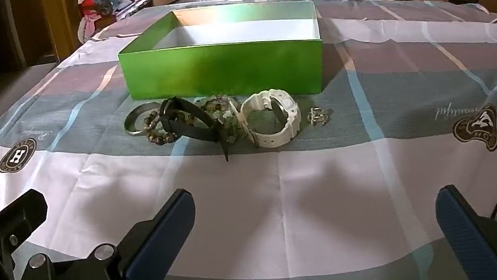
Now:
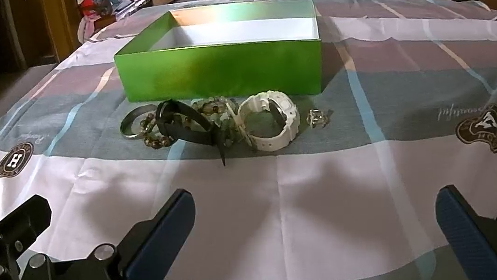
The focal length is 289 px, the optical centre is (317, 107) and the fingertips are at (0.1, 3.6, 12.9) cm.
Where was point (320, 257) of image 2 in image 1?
[320, 253]
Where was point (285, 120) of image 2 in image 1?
[287, 117]
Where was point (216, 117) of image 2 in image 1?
[219, 115]
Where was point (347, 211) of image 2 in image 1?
[346, 206]
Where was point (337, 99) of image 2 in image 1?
[338, 99]
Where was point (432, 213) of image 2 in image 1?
[431, 212]
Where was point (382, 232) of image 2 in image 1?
[380, 229]
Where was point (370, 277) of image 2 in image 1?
[369, 269]
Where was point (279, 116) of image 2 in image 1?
[281, 114]
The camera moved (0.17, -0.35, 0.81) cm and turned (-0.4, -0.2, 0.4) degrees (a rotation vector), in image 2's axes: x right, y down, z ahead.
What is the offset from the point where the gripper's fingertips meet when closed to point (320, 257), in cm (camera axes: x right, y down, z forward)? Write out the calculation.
Match in image 1: (320, 253)
Lens distortion: too large to triangulate
Depth by eye ≈ 18.8 cm
Right of the camera ≈ 0.2 cm
Down from the camera ≈ 10.8 cm
From the fingertips = (right, down, depth) - fingertips = (0.2, 10.8, 18.8) - (0.1, 3.6, 12.9) = (0.1, 7.2, 5.9) cm
Would the fingertips close on that exact spot? no
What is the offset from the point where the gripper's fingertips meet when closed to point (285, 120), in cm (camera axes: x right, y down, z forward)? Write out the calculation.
Match in image 1: (287, 117)
Lens distortion: small
Corrected for the turn = (287, 117) rotated by (0.4, 0.2, -0.4) degrees = (288, 115)
Disparity in y = 115 - 120 = -5 px, too small to triangulate
Depth by eye ≈ 28.6 cm
Right of the camera = (x - centre x) * depth / focal length = (285 - 317) * 28.6 / 289 = -3.2 cm
Down from the camera = (y - centre y) * depth / focal length = (120 - 107) * 28.6 / 289 = 1.3 cm
From the fingertips = (right, down, depth) - fingertips = (-3.2, 1.3, 28.6) - (0.1, 3.6, 12.9) = (-3.3, -2.3, 15.7) cm
Would the fingertips close on that exact spot? no
